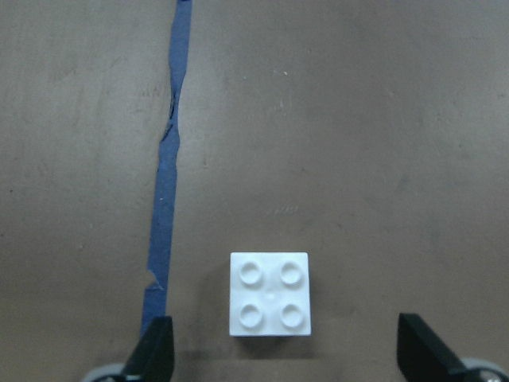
**Question:** From the camera's view, is the gripper positioned to the right of the torn tape strip at 154,302? Reply YES or NO.
**Answer:** YES

**Question:** From the camera's view, to reach the block at 269,282, which way must the torn tape strip at 154,302 travel horizontally?
**Answer:** Right

